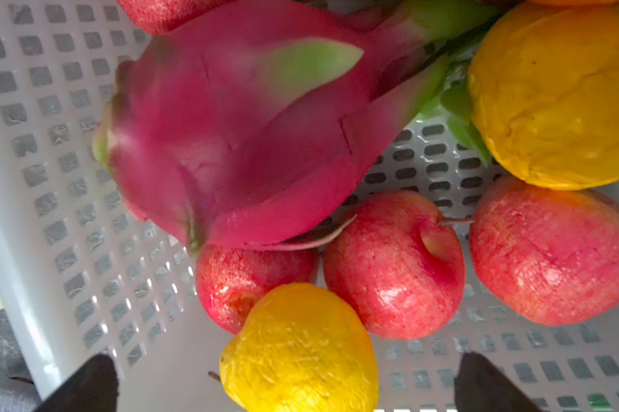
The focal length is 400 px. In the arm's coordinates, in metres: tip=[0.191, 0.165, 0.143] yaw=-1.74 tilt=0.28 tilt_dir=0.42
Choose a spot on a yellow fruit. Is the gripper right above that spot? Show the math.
Yellow fruit: pixel (302, 368)
Spot straight below the gripper: (308, 236)
Error right in the image ≈ 0.002 m
Error up in the image ≈ -0.027 m
Image right, in the arm's axes = (cos(yaw), sin(yaw)) = (cos(-1.74), sin(-1.74)) = (-0.168, -0.986)
Image up, in the arm's axes = (-sin(yaw), cos(yaw)) = (0.986, -0.168)
Move = error right × image right + error up × image up = 0.002 × (-0.168, -0.986) + (-0.027) × (0.986, -0.168) = (-0.027, 0.003) m
New position = tip + move = (0.191, 0.165) + (-0.027, 0.003) = (0.164, 0.168) m
Length of the move = √((-0.027)² + 0.003²) = 0.027 m
Lined up (within 0.02 m)? 0.027 ≥ 0.02, so no
